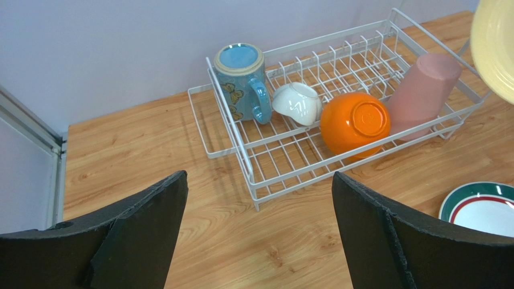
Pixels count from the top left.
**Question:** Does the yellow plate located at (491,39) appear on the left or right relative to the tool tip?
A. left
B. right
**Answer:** B.

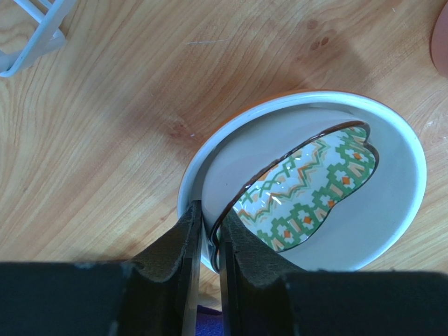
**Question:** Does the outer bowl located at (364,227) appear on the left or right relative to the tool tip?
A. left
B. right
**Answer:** B.

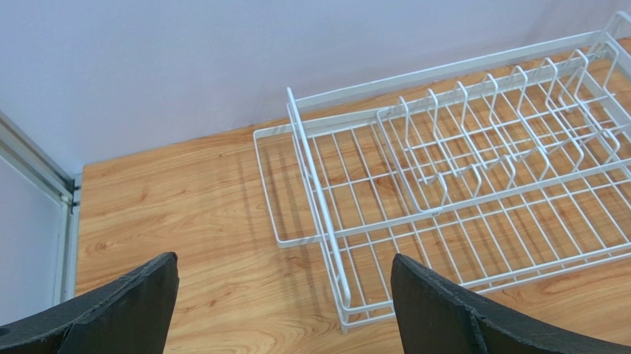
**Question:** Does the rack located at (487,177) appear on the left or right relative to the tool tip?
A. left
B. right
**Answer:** B.

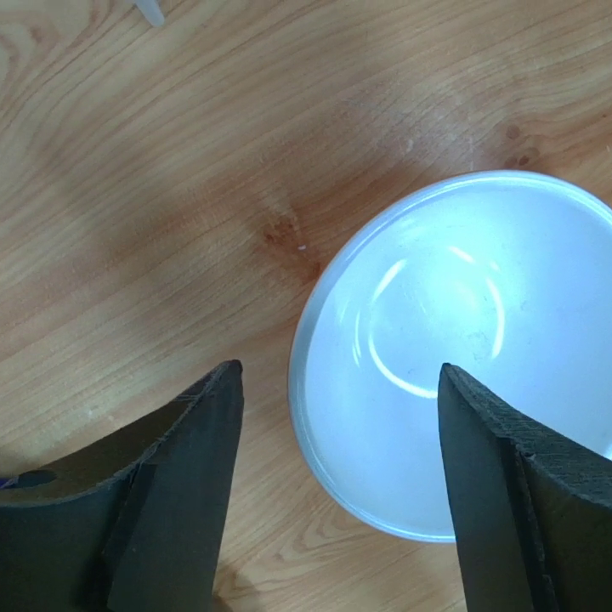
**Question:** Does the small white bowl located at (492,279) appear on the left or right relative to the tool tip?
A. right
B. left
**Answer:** A.

